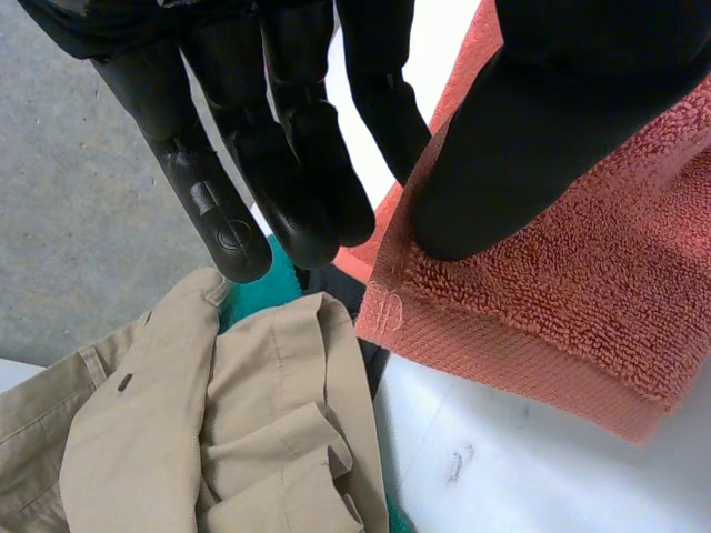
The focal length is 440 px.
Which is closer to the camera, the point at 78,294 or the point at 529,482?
the point at 529,482

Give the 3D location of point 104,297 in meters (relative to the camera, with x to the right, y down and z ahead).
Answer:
(-0.385, 0.041, 0.663)

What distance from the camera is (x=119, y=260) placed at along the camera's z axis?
0.659 m

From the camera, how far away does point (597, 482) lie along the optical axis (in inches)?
7.47

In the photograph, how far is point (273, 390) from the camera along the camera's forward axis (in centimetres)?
30.3

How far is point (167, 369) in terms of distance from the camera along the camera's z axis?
0.321 metres

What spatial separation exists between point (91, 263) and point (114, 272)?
3.4cm

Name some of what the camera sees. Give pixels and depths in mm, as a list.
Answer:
- green cloth (261, 293): 378 mm

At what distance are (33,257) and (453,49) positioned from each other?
60.9 cm

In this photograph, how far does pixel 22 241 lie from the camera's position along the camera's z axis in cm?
59.5

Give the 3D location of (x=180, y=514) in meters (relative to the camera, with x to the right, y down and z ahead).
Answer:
(-0.102, 0.142, 0.251)

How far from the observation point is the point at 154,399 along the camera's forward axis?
0.304 m

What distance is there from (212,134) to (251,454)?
539 millimetres

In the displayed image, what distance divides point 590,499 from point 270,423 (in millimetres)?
190

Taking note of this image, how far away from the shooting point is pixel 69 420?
410mm

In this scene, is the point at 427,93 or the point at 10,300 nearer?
the point at 427,93

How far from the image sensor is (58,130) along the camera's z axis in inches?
22.86

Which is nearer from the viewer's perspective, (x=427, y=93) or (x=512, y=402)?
(x=512, y=402)
